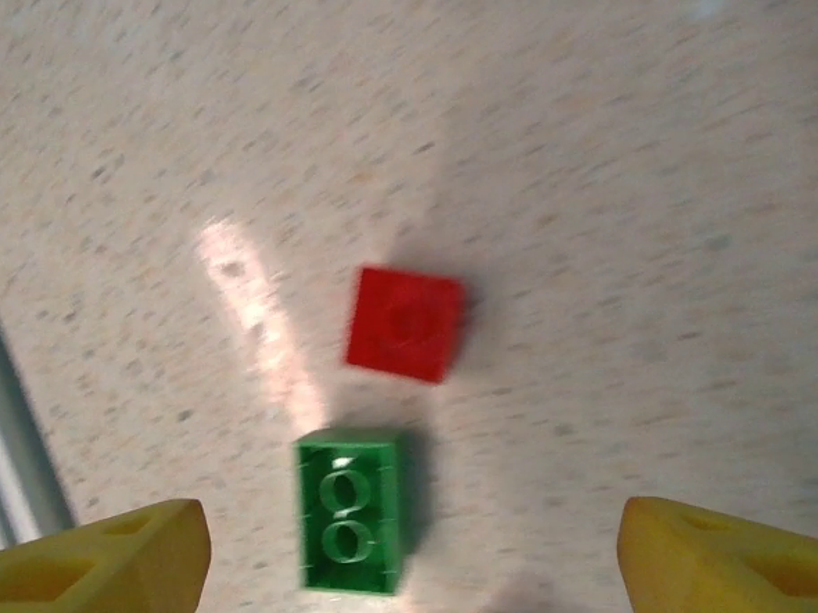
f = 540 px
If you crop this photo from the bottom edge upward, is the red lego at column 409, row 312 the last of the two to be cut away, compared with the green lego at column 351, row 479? Yes
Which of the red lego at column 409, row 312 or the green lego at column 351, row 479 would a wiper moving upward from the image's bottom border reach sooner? The green lego
